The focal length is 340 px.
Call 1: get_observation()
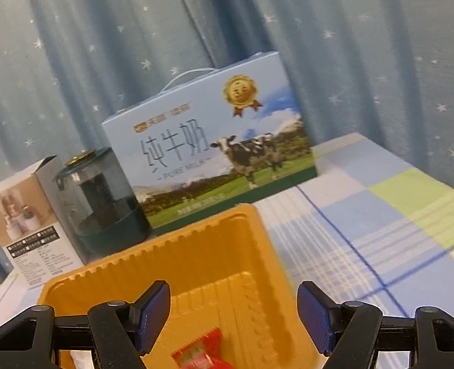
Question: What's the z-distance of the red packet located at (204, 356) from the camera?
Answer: 24.6 centimetres

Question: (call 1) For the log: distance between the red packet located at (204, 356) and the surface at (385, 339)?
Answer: 20.0 centimetres

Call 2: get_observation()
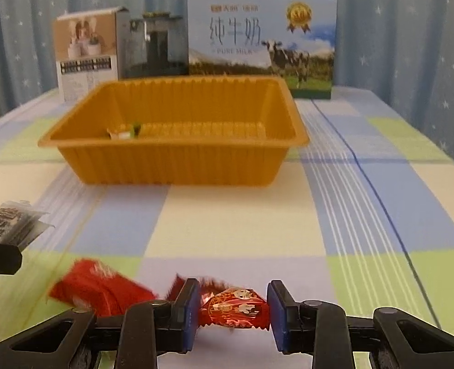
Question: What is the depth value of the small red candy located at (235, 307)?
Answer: 12.8 centimetres

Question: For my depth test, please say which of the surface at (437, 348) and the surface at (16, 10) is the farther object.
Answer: The surface at (16, 10)

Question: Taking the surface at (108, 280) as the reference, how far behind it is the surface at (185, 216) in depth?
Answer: 11.9 centimetres

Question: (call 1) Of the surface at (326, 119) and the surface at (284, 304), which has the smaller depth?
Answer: The surface at (284, 304)

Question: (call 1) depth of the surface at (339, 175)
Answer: 51.2 centimetres

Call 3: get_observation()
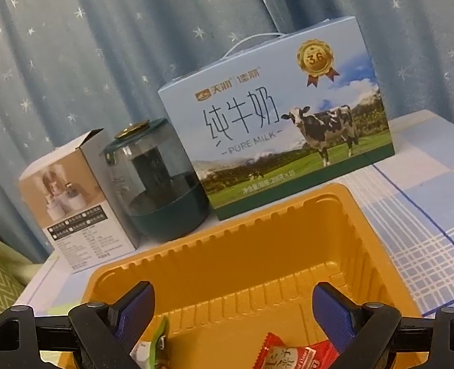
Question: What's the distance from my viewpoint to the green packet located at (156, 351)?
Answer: 26.7 centimetres

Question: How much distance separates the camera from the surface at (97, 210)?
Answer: 49.6 centimetres

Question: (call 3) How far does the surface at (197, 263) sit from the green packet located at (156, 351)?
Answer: 9.5 centimetres

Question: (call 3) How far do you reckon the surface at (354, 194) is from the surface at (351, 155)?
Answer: 7.2 centimetres

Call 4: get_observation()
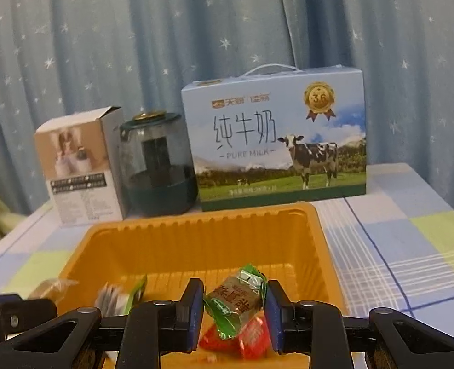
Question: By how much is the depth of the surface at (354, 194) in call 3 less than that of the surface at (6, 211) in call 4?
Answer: 84.0 centimetres

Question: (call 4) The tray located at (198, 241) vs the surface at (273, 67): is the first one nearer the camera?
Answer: Yes

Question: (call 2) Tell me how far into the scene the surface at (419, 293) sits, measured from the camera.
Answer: 22.4 centimetres

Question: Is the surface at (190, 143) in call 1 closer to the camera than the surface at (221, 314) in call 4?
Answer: No

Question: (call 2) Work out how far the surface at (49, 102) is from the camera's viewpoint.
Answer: 68.5 centimetres

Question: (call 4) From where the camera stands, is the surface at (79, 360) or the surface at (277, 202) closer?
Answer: The surface at (79, 360)

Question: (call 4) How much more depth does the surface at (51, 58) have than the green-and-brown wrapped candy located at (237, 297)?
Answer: 77.1 centimetres

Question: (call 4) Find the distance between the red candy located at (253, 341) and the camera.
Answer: 26.8 centimetres

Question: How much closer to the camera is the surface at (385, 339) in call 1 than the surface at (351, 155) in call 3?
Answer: 37.7 centimetres

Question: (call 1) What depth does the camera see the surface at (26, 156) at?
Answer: 89.1 centimetres

